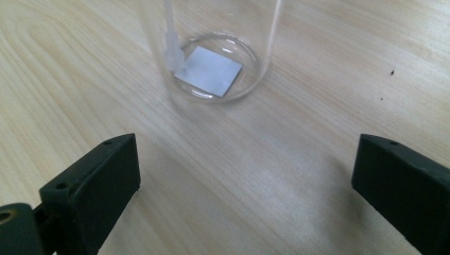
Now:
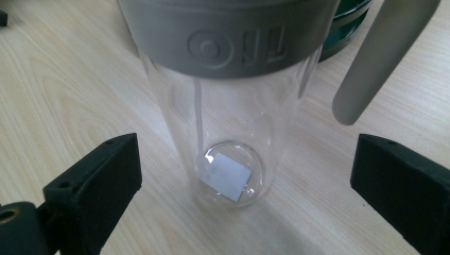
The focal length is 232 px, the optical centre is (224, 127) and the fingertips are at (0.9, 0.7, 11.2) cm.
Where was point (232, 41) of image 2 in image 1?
out of view
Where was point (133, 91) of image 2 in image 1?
out of view
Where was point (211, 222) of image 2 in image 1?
[189, 123]
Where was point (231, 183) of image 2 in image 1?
[215, 78]
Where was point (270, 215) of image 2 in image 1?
[265, 112]
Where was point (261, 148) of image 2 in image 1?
[251, 40]
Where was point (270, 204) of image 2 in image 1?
[264, 101]
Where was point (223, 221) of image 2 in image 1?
[204, 121]
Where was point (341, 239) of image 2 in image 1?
[354, 136]
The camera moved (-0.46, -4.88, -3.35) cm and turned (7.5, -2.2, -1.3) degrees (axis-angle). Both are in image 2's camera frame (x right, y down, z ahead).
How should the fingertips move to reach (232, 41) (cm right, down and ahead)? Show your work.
Same point in image 1: out of view, so can't triangulate
Estimated depth ~ 8.1 cm
Right of the camera = (x - centre x) * depth / focal length = (232 - 224) * 8.1 / 232 = 0.3 cm
Down from the camera = (y - centre y) * depth / focal length = (41 - 127) * 8.1 / 232 = -3.0 cm
From the fingertips = (right, down, depth) - fingertips = (0.3, -3.0, 8.1) - (0.9, 0.7, 11.2) = (-0.6, -3.7, -3.1) cm
Would closing now pinch that exact spot? no
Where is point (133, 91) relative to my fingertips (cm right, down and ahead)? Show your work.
Same point in image 1: out of view, so can't triangulate
Estimated depth ~ 21.8 cm
Right of the camera ~ -8.7 cm
Down from the camera ~ -3.3 cm
From the fingertips = (right, down, depth) - fingertips = (-8.7, -3.3, 21.8) - (0.9, 0.7, 11.2) = (-9.6, -4.0, 10.6) cm
Would closing now pinch that exact spot? no
